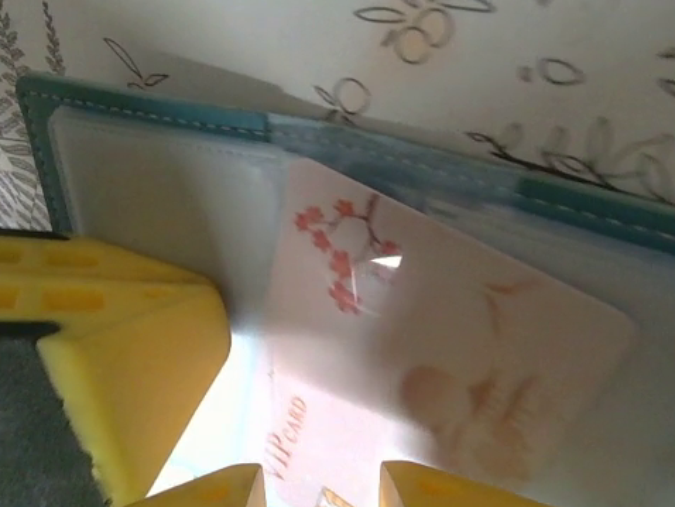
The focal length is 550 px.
**What's the range from the camera to the pale pink credit card located at 454,318?
[1] 81.2 centimetres
[2] 9.1 centimetres
[3] 39.1 centimetres
[4] 18.9 centimetres**
[2]

**What's the range from the camera to the surface at 154,91?
[1] 2.8 centimetres
[2] 11.1 centimetres
[3] 5.6 centimetres**
[2]

**What's the range from the camera to the surface at 476,284?
[1] 78.6 centimetres
[2] 37.7 centimetres
[3] 18.1 centimetres
[4] 8.7 centimetres**
[4]

**What's the range from the camera to the surface at 302,9?
[1] 4.2 centimetres
[2] 8.6 centimetres**
[2]

**What's the range from the camera to the surface at 237,343?
[1] 12.1 centimetres
[2] 6.0 centimetres**
[1]

**What's the range from the camera to the surface at 301,333?
[1] 6.1 centimetres
[2] 11.0 centimetres**
[2]

**How far does the camera sit from the surface at 110,117?
[1] 3.3 centimetres
[2] 6.2 centimetres
[3] 11.7 centimetres**
[3]

